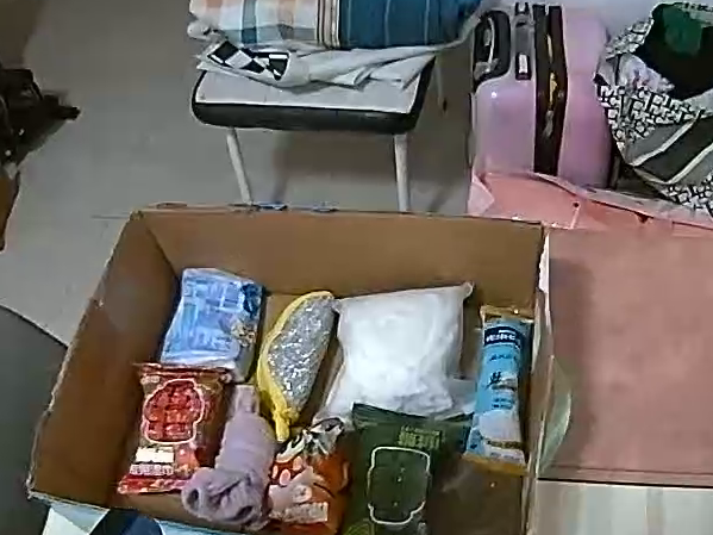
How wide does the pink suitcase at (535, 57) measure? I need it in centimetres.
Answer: roughly 19.7 cm
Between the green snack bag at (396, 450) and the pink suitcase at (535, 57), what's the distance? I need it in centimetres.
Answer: roughly 85.9 cm
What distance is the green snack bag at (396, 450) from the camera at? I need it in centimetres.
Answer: roughly 50.3 cm
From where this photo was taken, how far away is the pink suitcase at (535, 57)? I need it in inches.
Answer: roughly 46.2 in
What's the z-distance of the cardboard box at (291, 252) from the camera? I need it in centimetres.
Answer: roughly 59.4 cm
